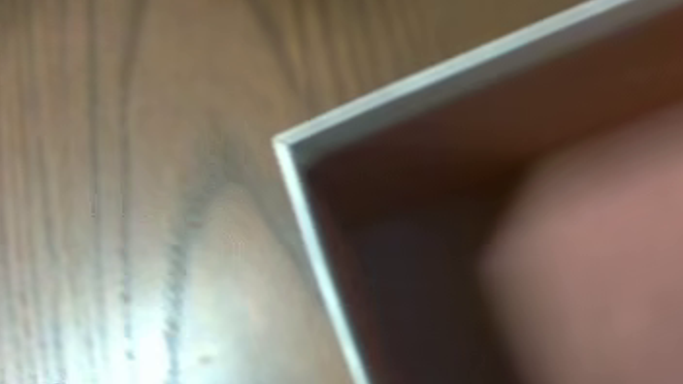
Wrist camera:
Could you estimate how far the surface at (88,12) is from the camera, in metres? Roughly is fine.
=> That's 0.28 m.
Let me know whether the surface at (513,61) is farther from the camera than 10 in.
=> No
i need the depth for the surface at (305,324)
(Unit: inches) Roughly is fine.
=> That's 9 in.
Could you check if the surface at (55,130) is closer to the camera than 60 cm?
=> Yes
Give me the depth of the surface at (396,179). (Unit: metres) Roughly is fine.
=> Maybe 0.19 m.
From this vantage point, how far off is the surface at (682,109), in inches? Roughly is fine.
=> About 9 in.
